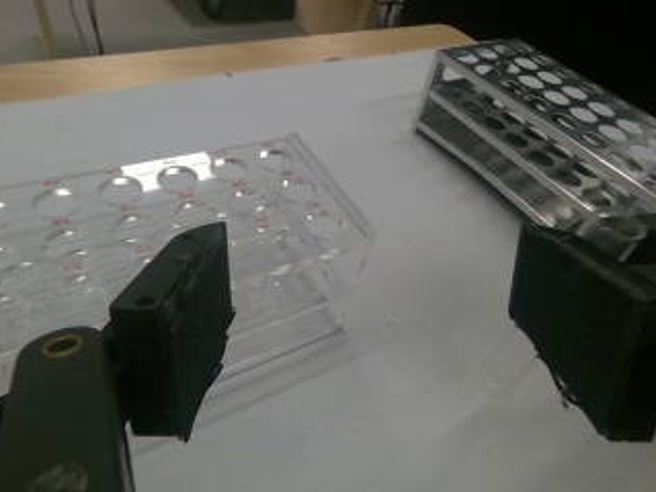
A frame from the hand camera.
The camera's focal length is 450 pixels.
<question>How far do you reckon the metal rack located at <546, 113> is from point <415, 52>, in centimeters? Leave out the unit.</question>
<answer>26.2</answer>
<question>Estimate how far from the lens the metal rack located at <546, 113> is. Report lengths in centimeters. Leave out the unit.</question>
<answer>29.8</answer>
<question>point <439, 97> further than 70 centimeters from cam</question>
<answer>No</answer>
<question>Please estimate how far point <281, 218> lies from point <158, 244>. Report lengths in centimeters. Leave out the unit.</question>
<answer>5.0</answer>
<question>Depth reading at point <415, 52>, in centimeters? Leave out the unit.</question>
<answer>51.7</answer>
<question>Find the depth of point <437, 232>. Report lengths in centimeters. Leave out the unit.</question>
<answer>30.8</answer>
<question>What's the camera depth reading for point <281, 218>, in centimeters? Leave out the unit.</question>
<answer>18.9</answer>
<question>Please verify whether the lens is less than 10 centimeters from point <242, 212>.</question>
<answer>No</answer>
